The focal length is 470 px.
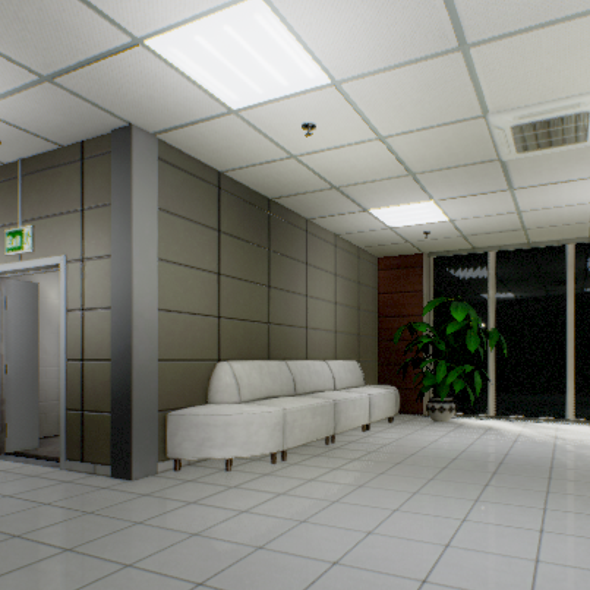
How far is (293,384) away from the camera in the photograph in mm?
6365

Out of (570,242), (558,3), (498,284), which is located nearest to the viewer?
(558,3)

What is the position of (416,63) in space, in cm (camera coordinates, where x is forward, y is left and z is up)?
(363, -92, 167)

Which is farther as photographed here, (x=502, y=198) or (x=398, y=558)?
(x=502, y=198)

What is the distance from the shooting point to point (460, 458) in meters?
4.89

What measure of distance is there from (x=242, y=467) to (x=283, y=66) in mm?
3621

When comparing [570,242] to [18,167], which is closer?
[18,167]

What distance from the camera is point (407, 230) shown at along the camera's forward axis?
7.93 meters

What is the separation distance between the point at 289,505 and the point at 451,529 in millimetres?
1238

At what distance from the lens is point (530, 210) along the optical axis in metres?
6.72

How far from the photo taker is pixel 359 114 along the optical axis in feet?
14.5

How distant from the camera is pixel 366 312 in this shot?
9346mm

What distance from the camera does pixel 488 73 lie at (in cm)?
369

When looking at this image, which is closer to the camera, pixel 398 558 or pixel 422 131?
pixel 398 558

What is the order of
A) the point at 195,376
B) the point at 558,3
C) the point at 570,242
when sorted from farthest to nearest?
the point at 570,242, the point at 195,376, the point at 558,3

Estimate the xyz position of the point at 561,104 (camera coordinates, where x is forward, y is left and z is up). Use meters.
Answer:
(3.95, -2.25, 1.58)

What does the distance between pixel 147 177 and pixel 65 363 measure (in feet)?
6.64

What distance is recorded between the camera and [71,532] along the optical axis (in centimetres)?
304

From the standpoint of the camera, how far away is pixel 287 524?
3.01m

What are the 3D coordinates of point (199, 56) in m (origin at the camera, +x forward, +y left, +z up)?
(3.73, 0.65, 1.67)

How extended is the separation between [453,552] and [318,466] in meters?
2.39

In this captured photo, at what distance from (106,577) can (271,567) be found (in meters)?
0.84

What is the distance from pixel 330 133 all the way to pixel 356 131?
0.26 metres
